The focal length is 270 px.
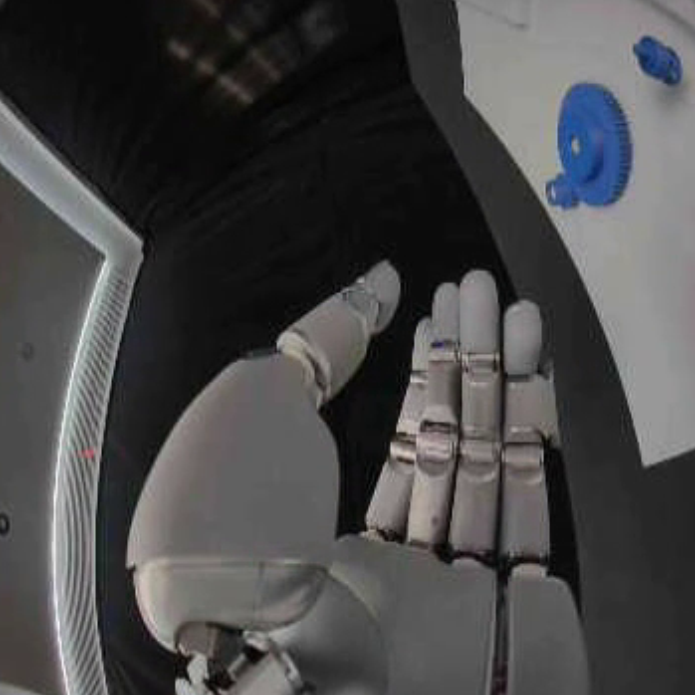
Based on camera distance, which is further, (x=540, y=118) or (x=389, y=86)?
(x=389, y=86)

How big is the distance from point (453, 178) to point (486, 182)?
57.1cm

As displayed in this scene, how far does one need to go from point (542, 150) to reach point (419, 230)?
25.29 inches

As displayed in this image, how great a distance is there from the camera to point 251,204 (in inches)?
43.76

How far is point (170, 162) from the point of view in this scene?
1.229m

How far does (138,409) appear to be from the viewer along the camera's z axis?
110.1 centimetres

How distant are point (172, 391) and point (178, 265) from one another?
564 mm

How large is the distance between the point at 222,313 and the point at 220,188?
0.664 meters

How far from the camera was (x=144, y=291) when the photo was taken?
1.375m

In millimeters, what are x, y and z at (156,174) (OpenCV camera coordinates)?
(-1102, -835, 1265)

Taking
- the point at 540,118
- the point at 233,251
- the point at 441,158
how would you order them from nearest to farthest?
the point at 540,118
the point at 441,158
the point at 233,251

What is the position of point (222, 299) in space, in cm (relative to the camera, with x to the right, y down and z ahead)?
(-49.4, -15.8, 101.6)

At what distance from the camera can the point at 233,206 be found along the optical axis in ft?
3.828

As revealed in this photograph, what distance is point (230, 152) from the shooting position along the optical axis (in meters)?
1.252

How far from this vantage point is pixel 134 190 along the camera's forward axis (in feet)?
4.272

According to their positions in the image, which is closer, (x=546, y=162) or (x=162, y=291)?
(x=546, y=162)

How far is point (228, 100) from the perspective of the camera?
40.62 inches

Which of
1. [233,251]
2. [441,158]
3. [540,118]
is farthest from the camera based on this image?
[233,251]

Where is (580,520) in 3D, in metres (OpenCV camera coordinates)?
(0.204, 0.115, 0.165)

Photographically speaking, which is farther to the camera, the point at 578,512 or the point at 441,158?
the point at 441,158

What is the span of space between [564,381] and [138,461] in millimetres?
1478

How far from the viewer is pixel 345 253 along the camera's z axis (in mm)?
841

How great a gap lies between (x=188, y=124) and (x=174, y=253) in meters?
0.556
